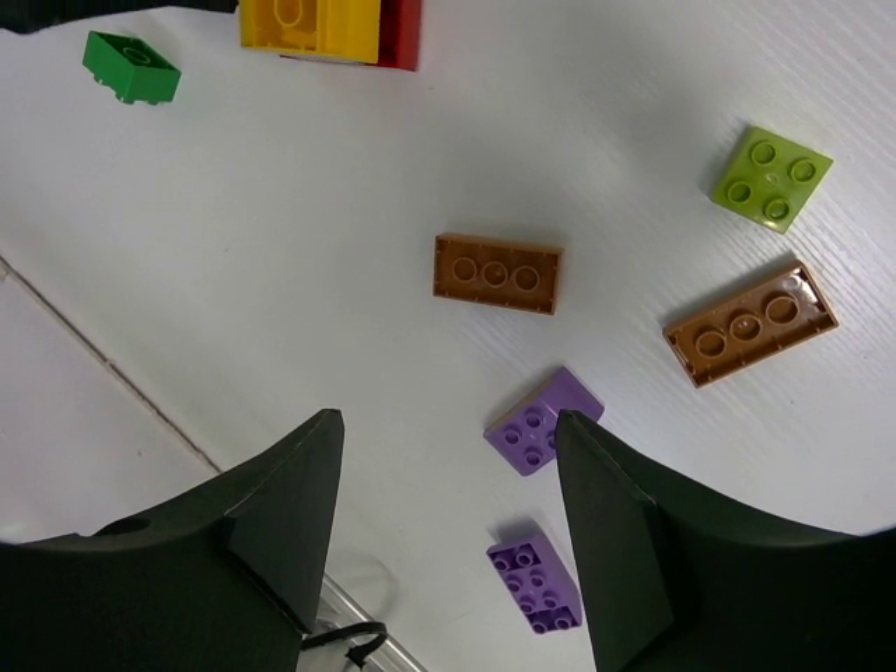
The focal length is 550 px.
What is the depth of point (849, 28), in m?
0.205
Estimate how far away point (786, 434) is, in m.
0.263
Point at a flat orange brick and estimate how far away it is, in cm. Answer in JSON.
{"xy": [497, 273], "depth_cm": 27.7}
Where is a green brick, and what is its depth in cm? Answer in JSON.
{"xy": [130, 66], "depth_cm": 28.0}
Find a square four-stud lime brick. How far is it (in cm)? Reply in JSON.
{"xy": [769, 171], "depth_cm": 21.4}
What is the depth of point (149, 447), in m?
0.417
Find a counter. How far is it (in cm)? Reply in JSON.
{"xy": [282, 252], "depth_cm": 32.3}
